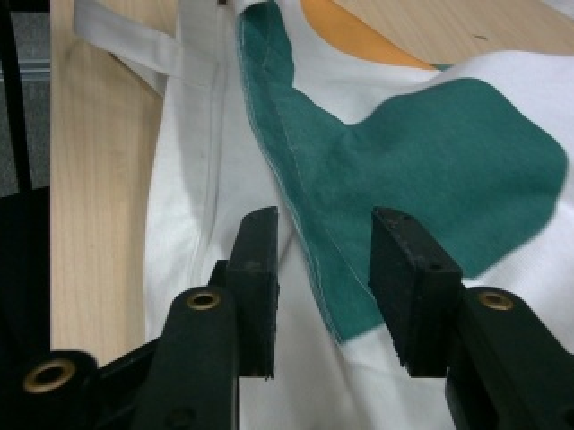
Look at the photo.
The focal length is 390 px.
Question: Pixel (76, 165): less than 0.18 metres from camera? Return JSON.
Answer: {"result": false}

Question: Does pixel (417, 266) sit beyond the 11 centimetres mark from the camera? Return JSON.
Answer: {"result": false}

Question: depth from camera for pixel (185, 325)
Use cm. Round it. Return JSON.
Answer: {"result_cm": 6}

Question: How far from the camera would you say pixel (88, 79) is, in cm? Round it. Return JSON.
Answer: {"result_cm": 26}

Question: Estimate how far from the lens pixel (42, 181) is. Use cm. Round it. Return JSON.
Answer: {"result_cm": 82}

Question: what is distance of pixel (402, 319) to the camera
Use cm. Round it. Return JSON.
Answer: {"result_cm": 8}

